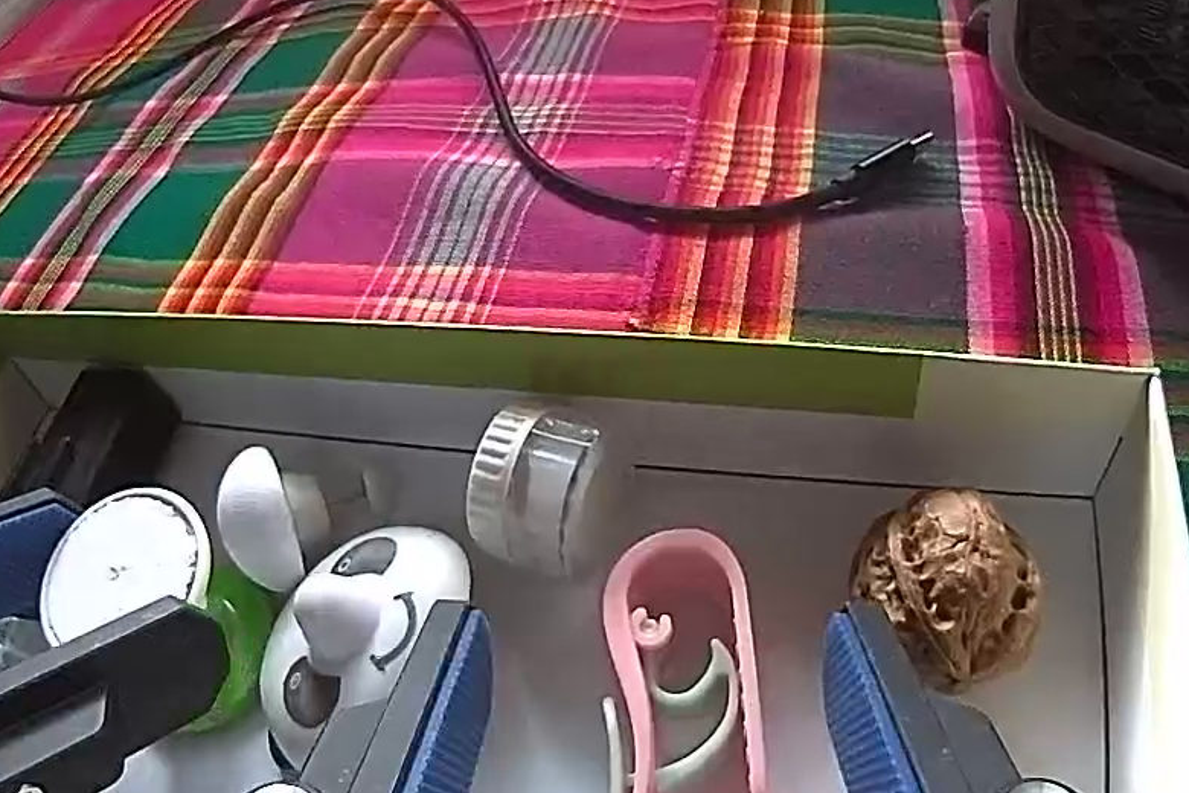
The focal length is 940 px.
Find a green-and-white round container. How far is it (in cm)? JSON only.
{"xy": [131, 574], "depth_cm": 13.0}
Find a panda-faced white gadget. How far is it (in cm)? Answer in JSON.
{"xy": [352, 612], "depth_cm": 13.0}
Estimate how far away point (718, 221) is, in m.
0.21
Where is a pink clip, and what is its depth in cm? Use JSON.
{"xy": [680, 696], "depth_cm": 12.8}
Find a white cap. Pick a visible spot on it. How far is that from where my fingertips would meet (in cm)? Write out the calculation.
Where the fingertips would meet: at (656, 649), depth ≈ 12.9 cm
White cap: at (538, 482), depth ≈ 14.0 cm
Ahead = object depth - fingertip depth = 14.0 - 12.9 = 1.1 cm
Right of the fingertips ≈ -1.8 cm
Down from the fingertips ≈ -2.3 cm
Straight-line distance = √(ahead² + right² + down²) = √(1.1² + (-1.8)² + (-2.3)²) = 3.1 cm
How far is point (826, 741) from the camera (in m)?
0.13
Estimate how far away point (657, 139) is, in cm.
23.4
